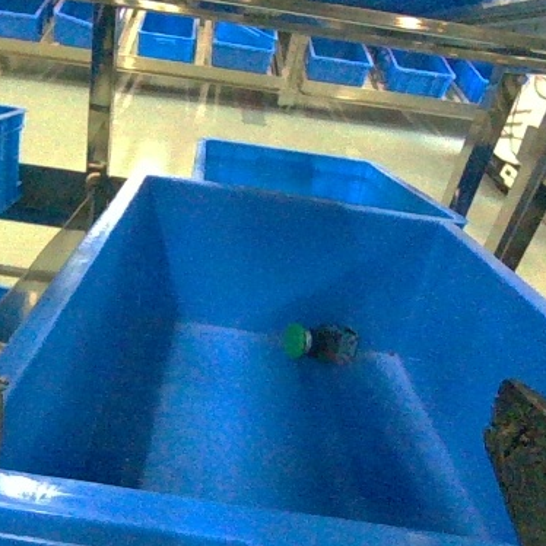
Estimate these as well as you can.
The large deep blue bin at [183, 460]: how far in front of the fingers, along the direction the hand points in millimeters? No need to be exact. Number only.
266
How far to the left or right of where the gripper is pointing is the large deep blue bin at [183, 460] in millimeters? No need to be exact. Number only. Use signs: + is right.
-20
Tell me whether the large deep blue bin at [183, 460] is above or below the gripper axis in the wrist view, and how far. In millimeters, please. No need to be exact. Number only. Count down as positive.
+317
